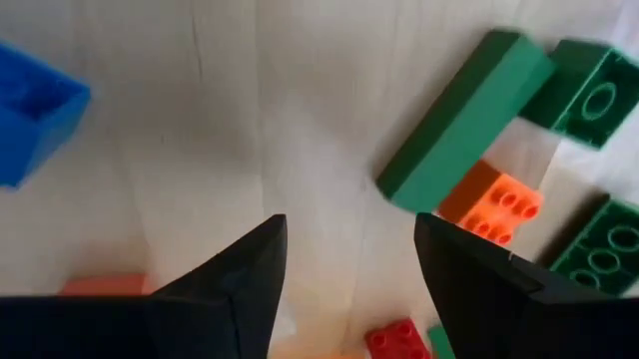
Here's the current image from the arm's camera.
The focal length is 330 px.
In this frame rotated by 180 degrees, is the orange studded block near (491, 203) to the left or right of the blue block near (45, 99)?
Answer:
Left
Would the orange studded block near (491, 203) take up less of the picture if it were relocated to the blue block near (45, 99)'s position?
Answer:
No
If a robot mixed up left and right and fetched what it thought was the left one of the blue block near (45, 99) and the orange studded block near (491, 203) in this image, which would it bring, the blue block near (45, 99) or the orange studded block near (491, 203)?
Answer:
The orange studded block
